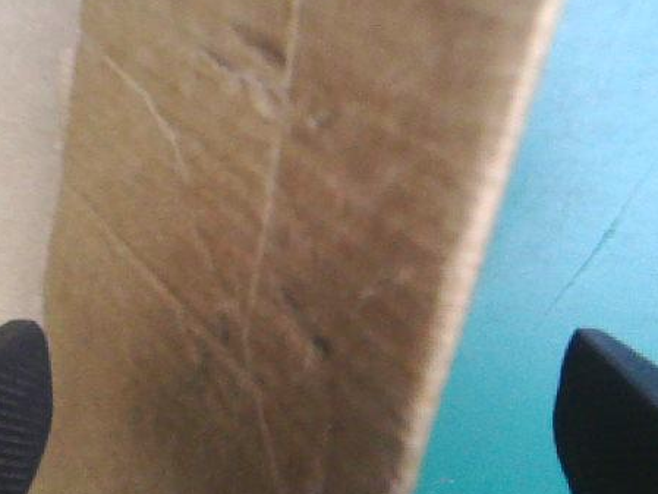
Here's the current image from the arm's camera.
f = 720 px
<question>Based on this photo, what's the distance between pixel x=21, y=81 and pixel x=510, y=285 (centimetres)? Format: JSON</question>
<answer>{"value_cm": 12.7}</answer>
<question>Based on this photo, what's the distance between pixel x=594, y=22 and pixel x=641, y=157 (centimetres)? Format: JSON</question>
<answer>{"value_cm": 3.4}</answer>
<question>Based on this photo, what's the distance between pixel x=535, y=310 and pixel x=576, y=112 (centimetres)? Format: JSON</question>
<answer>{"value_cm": 5.1}</answer>
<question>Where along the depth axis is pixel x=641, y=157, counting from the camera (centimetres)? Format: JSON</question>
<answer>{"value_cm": 17.2}</answer>
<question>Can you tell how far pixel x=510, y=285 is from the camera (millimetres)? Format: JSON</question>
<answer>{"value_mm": 186}</answer>
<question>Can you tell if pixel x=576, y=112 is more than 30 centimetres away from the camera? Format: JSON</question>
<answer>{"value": false}</answer>
